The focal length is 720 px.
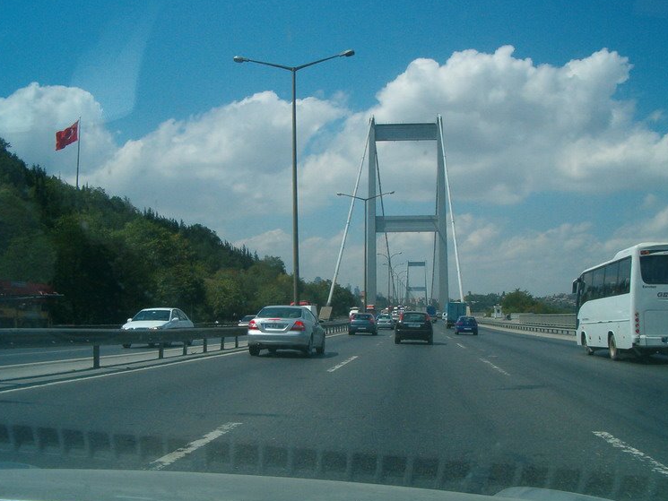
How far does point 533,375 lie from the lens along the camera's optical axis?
678 inches

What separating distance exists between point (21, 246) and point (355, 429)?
4096cm

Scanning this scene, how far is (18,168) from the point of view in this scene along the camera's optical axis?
61617 mm

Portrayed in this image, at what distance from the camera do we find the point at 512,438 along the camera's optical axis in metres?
8.80

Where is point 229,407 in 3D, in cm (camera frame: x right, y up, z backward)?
(-158, -238, -1099)

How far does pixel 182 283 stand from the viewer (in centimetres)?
6386

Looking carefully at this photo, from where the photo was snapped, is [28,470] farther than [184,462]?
No

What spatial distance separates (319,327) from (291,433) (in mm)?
14607

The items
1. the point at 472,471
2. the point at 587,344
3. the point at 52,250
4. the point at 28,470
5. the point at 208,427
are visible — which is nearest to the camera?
the point at 28,470

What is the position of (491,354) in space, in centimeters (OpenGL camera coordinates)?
(547, -361, -2511)

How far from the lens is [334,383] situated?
14.6 metres

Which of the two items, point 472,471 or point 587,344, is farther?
point 587,344

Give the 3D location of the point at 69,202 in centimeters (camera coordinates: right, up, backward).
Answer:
(-2400, 431, -6558)

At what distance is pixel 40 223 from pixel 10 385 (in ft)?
131

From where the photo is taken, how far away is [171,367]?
17646mm

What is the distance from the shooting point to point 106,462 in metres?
7.10

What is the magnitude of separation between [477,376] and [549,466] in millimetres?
9326

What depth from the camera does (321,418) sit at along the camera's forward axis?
10042mm

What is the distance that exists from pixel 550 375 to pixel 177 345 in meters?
16.9

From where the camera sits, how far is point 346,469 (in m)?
7.00

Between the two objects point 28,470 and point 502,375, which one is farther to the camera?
point 502,375

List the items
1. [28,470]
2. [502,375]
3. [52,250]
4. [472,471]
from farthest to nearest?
[52,250], [502,375], [472,471], [28,470]

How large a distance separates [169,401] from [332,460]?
4.74m
